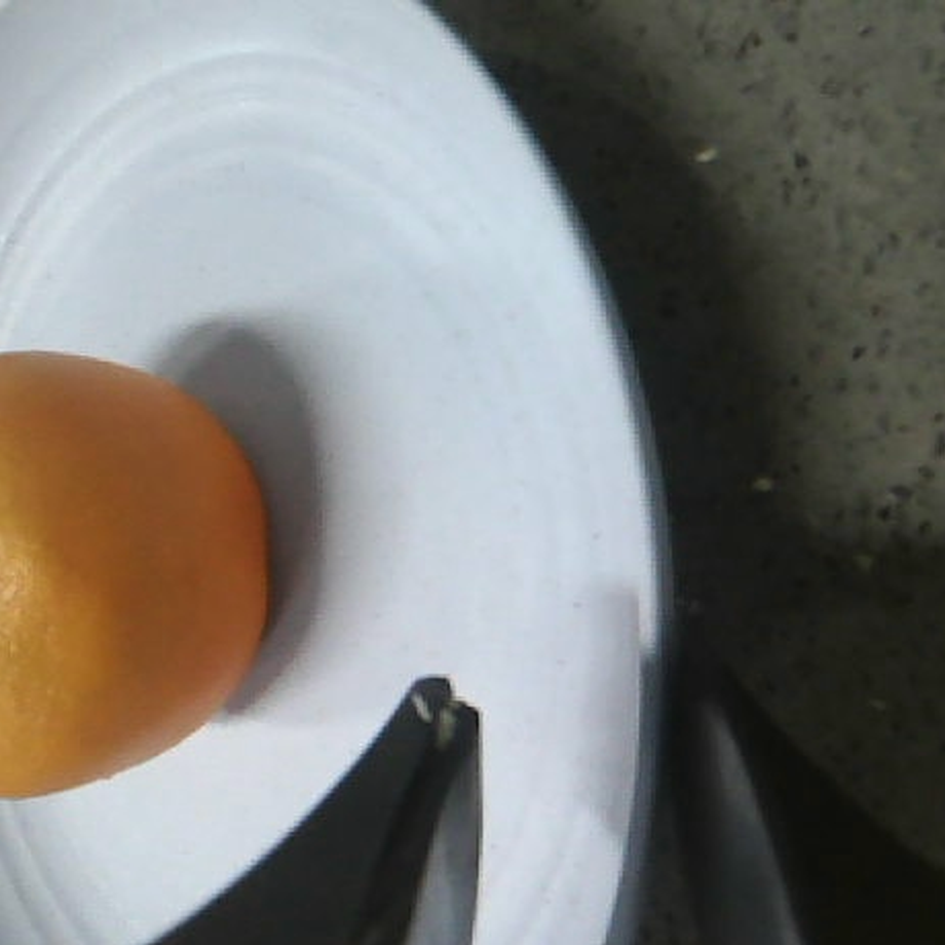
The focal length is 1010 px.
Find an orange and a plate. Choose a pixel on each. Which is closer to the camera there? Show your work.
Orange: pixel (85, 586), depth ≈ 14.2 cm
Plate: pixel (284, 206), depth ≈ 18.0 cm
Depths: 14.2 < 18.0
Closer to the camera: orange
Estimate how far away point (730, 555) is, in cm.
14.1
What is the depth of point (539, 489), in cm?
14.9
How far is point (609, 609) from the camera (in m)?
0.139
